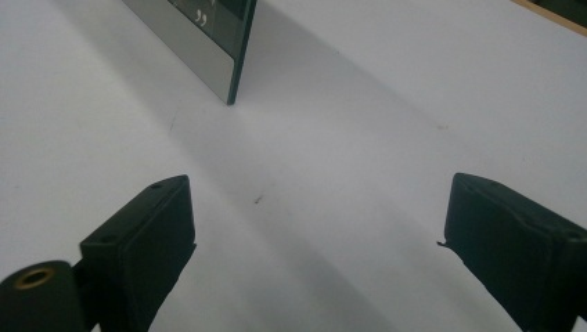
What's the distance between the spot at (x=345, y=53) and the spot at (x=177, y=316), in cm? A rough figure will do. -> About 20 centimetres.
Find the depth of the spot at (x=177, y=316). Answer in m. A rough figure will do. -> About 0.11 metres from the camera.
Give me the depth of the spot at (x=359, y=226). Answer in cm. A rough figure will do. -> 14 centimetres, roughly.
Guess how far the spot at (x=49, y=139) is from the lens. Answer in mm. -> Maybe 147 millimetres.
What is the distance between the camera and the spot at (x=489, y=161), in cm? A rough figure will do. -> Looks like 18 centimetres.
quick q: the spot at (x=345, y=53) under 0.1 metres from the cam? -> No
